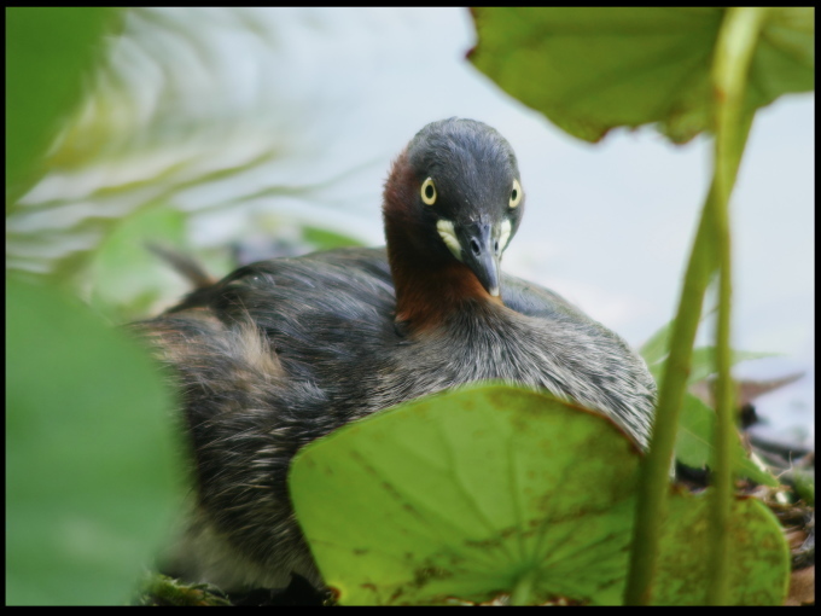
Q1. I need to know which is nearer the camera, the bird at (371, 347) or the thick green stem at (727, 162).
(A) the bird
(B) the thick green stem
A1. B

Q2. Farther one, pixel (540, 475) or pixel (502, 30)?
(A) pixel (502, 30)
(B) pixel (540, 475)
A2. A

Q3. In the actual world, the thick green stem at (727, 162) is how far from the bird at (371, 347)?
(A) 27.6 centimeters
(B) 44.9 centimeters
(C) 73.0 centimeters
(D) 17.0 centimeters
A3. D

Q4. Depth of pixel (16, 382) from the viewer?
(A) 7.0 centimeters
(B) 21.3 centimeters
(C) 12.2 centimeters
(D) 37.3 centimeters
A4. B

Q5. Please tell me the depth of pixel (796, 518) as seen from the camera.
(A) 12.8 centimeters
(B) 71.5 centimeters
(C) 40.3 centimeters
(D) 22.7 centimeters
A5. C

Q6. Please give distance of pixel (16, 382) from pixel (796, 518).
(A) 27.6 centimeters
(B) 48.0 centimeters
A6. A

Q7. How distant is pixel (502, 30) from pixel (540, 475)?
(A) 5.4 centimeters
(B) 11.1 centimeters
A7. B

